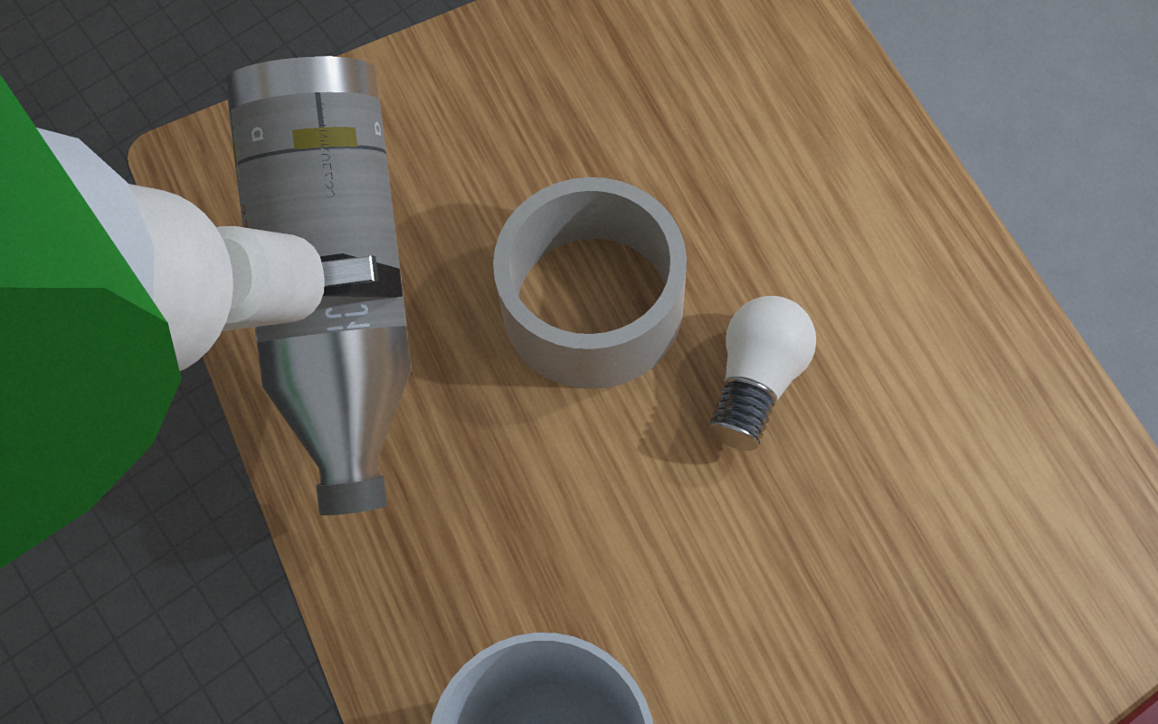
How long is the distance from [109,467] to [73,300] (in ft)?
0.23

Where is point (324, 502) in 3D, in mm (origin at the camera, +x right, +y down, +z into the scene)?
(-111, 61, 581)

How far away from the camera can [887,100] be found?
0.71m

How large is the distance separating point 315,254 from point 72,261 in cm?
21.3

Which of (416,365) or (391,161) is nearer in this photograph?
(416,365)

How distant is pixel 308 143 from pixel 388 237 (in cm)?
5.3

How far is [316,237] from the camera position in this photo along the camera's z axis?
0.56m

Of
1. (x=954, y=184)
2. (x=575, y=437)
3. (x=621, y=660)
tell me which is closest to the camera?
(x=621, y=660)

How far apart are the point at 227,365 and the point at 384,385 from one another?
0.13 metres

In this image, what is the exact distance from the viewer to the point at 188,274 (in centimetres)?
40.1

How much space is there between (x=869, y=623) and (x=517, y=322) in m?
0.21

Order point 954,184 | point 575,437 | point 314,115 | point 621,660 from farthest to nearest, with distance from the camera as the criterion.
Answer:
point 954,184 → point 575,437 → point 621,660 → point 314,115

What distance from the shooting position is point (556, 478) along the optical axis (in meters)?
0.64

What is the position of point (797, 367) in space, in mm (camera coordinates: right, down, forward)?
(102, 3, 625)

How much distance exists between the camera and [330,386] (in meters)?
0.56

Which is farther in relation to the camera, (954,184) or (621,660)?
(954,184)

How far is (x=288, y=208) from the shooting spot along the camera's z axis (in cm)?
55.9

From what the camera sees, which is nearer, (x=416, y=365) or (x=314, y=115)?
(x=314, y=115)

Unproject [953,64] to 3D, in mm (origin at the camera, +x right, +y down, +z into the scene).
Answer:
(450, -357, 1603)

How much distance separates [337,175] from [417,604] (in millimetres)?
200

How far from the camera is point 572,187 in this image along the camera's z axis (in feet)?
2.12

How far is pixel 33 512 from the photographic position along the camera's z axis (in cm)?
31.5

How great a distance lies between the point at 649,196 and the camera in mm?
641
